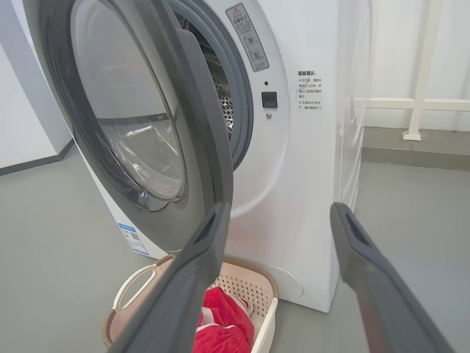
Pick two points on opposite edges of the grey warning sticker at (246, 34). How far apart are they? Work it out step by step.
Actual span ~ 8.1 cm
Edge pixels: (233, 6), (263, 69)
Span in the image = sqrt((263 - 233)**2 + (69 - 6)**2) = 70 px
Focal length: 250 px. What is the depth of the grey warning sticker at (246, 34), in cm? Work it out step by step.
Depth = focal length * actual span / span in the image = 250 * 8.1 / 70 = 28.9 cm
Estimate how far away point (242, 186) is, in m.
0.439
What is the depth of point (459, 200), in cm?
81.9
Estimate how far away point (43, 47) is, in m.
0.344
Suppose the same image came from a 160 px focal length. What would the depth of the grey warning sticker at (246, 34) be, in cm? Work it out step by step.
Depth = focal length * actual span / span in the image = 160 * 8.1 / 70 = 18.5 cm
